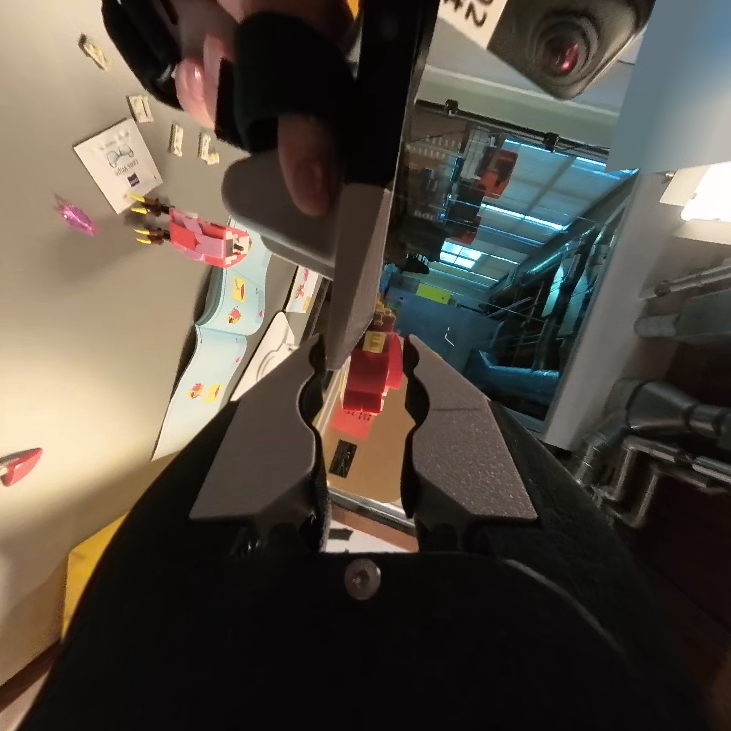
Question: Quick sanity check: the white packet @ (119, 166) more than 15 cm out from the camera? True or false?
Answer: True.

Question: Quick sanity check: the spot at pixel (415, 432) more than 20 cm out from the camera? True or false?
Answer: False.

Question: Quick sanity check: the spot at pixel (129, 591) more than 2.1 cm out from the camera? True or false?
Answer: True.

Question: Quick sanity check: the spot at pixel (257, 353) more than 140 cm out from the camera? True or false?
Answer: False.

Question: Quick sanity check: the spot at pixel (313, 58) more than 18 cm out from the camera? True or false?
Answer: False.

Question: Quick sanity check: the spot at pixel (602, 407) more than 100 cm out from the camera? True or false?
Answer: True.

